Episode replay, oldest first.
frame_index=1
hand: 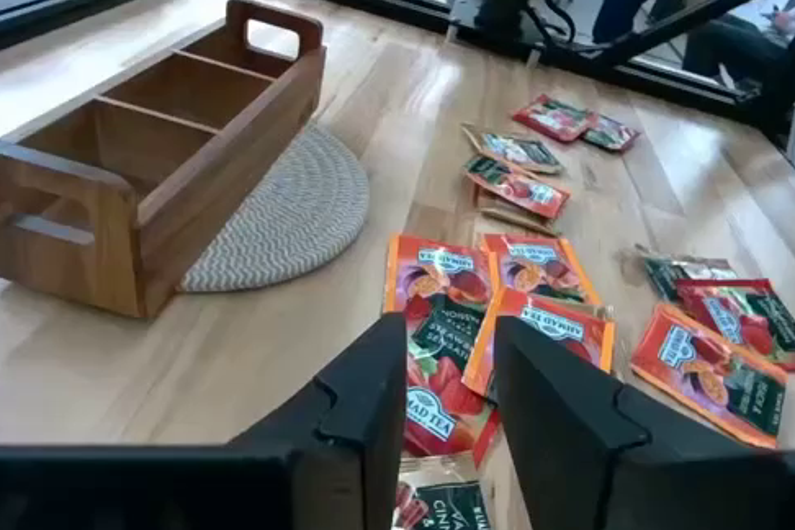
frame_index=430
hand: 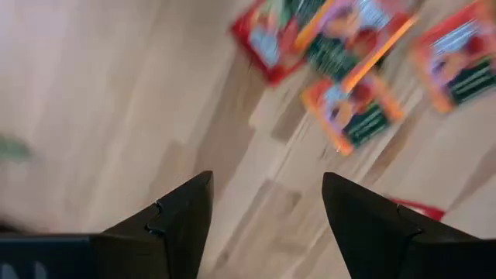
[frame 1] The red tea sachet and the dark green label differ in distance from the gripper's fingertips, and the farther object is the red tea sachet.
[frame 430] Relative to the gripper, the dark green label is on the right.
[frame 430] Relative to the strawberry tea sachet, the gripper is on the left.
